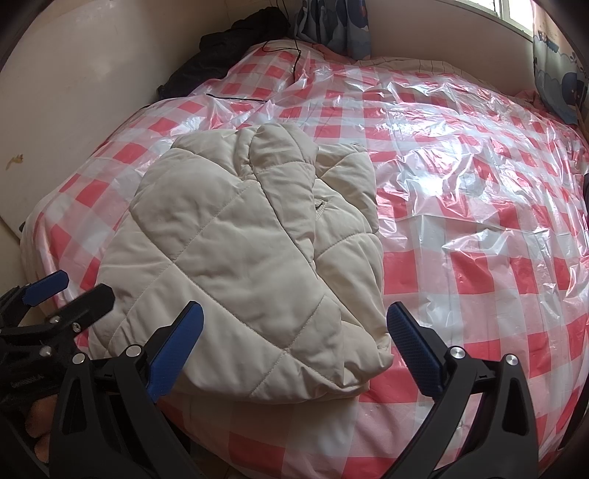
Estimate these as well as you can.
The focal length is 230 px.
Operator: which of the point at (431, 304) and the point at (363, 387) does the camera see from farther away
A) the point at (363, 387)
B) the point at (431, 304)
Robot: B
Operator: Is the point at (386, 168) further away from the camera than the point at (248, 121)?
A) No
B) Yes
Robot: A
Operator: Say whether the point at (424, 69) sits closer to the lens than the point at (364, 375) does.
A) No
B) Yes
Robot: A
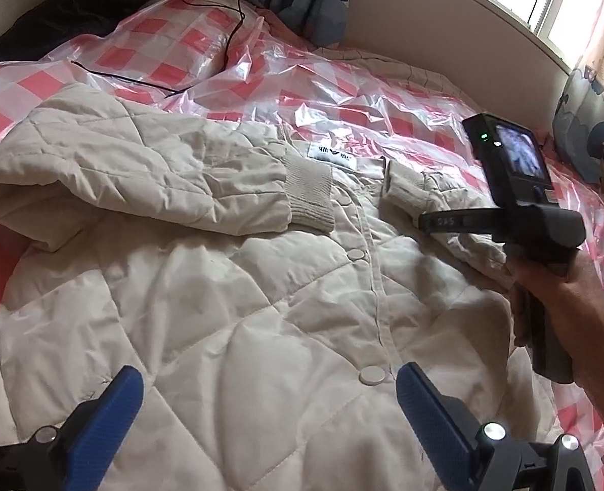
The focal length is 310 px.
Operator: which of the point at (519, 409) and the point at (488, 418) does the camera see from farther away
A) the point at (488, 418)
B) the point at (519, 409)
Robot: B
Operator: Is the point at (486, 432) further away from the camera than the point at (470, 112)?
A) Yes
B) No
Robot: B
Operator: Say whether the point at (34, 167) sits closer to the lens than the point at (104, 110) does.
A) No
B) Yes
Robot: B
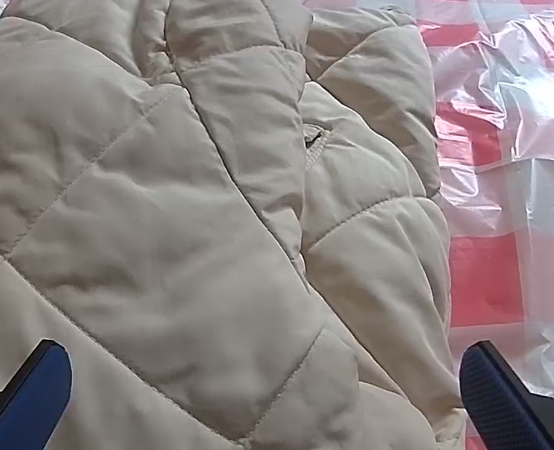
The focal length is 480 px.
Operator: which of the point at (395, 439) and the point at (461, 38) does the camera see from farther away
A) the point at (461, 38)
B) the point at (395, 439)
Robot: A
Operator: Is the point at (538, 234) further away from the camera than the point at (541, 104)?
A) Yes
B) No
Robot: B
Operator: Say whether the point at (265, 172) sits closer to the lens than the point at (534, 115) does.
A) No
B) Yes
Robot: B
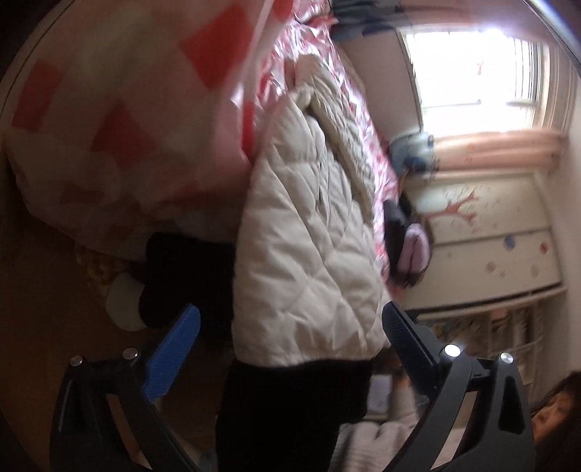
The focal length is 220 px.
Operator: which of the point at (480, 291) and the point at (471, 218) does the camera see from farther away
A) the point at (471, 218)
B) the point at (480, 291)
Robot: A
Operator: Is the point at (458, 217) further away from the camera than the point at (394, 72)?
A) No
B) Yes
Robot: B
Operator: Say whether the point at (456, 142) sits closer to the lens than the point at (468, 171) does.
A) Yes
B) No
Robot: A
